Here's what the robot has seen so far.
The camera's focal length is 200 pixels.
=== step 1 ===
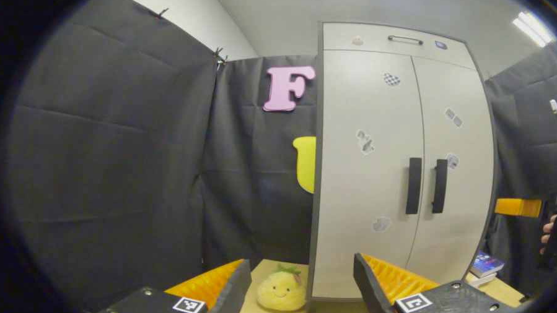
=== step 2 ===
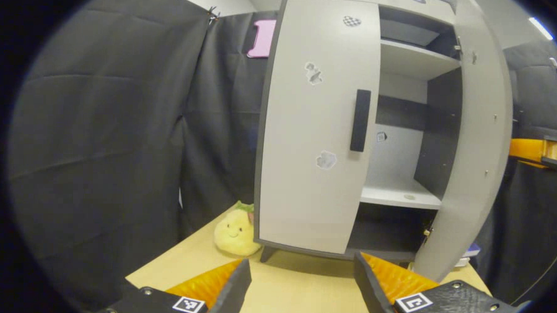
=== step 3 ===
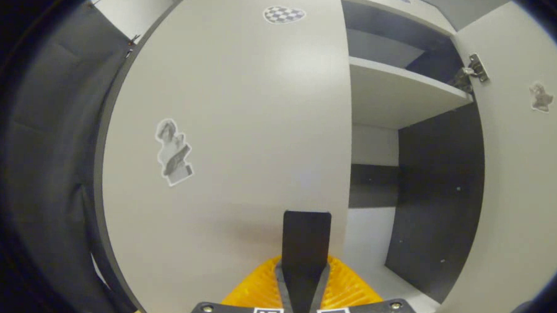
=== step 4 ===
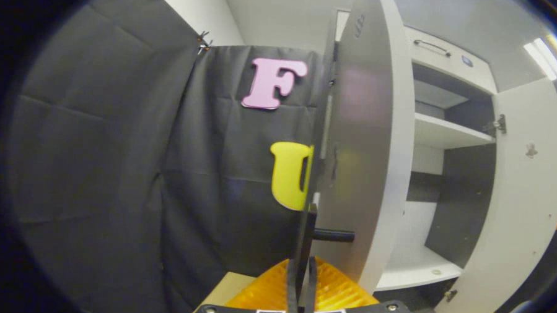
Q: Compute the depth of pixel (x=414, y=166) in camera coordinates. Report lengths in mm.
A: 555mm.
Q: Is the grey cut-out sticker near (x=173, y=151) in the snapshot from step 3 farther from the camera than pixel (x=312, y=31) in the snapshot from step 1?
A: Nope.
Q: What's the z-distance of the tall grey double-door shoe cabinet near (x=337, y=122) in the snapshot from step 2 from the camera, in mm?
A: 438mm.
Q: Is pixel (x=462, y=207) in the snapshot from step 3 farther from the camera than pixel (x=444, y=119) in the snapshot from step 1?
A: Nope.
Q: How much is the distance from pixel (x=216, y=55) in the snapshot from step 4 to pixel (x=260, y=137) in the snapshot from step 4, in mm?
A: 623mm.
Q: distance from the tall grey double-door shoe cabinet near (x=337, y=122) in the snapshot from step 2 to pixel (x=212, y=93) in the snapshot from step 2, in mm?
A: 860mm.
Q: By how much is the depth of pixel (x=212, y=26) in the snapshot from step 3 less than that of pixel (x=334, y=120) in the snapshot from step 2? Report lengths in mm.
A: 260mm.
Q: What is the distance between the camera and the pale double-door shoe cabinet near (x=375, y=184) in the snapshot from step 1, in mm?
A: 433mm.
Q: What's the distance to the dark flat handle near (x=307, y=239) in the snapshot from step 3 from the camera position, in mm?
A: 117mm.
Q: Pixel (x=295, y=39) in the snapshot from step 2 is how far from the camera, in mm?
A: 424mm.
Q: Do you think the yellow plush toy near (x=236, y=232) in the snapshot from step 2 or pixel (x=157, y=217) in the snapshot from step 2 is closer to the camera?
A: The yellow plush toy near (x=236, y=232) in the snapshot from step 2.
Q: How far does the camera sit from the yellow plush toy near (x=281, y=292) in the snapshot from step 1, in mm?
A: 521mm.
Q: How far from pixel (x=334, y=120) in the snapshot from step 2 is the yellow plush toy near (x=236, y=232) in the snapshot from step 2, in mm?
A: 522mm.
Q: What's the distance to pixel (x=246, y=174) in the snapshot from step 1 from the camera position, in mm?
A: 1048mm.
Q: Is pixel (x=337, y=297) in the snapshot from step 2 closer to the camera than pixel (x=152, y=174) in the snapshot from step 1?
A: Yep.
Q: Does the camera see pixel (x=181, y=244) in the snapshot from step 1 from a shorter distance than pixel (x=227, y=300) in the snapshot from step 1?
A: Nope.
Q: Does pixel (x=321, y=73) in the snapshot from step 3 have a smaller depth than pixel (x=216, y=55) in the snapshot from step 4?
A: Yep.
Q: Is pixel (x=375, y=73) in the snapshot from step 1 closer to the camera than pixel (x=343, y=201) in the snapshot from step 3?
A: Nope.
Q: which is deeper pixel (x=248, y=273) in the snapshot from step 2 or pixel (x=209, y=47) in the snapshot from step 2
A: Pixel (x=209, y=47) in the snapshot from step 2.
